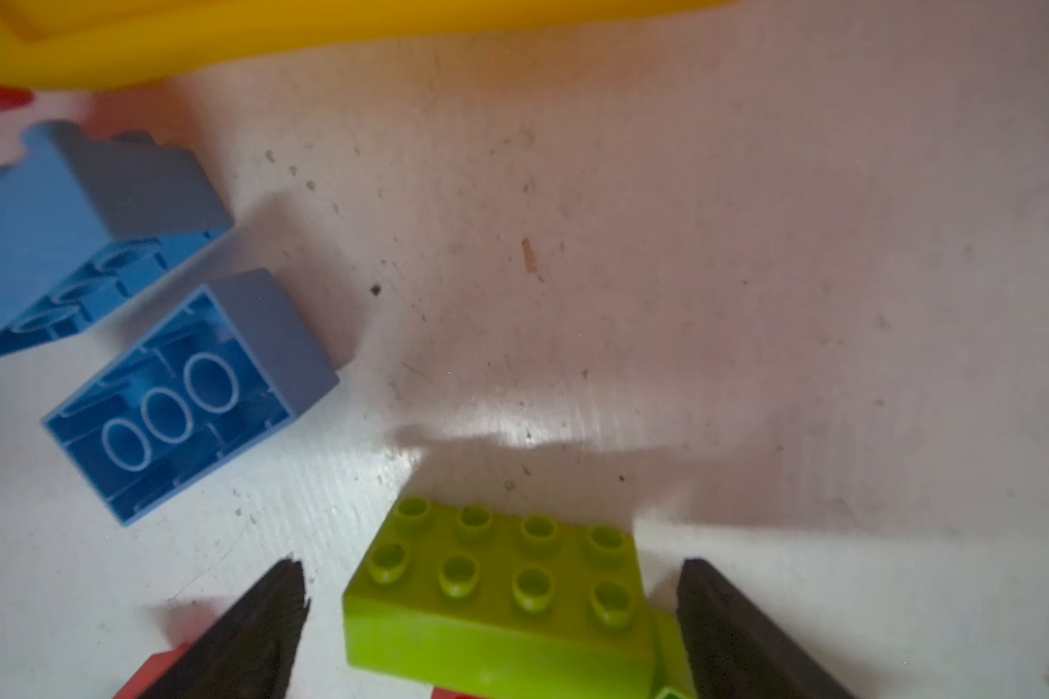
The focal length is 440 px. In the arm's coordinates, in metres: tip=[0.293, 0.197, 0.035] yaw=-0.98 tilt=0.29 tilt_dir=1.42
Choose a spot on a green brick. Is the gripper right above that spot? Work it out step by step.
Green brick: at (561, 652)
Going straight down, the gripper lands at: (492, 547)
Gap right in the image ~ 0.017 m
Gap up in the image ~ -0.011 m
Image right, in the arm's axes = (cos(yaw), sin(yaw)) = (cos(-0.98), sin(-0.98)) = (0.557, -0.830)
Image up, in the arm's axes = (-sin(yaw), cos(yaw)) = (0.830, 0.557)
Move = gap right * image right + gap up * image up = 0.017 * (0.557, -0.830) + (-0.011) * (0.830, 0.557) = (0.000, -0.020) m
New position = tip + move = (0.293, 0.197) + (0.000, -0.020) = (0.293, 0.177) m
Distance to move = sqrt(0.000**2 + (-0.020)**2) = 0.02000 m
Lined up (within 0.02 m)? 0.02000 >= 0.02, so no
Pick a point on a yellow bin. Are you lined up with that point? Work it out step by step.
Yellow bin: at (52, 14)
Going straight down, the gripper lands at: (492, 547)
Gap right in the image ~ -0.059 m
Gap up in the image ~ 0.099 m
Image right, in the arm's axes = (cos(yaw), sin(yaw)) = (cos(-0.98), sin(-0.98)) = (0.557, -0.830)
Image up, in the arm's axes = (-sin(yaw), cos(yaw)) = (0.830, 0.557)
Move = gap right * image right + gap up * image up = -0.059 * (0.557, -0.830) + 0.099 * (0.830, 0.557) = (0.049, 0.104) m
New position = tip + move = (0.293, 0.197) + (0.049, 0.104) = (0.342, 0.301) m
Distance to move = sqrt(0.049**2 + 0.104**2) = 0.115 m
Lined up (within 0.02 m)? 0.115 >= 0.02, so no
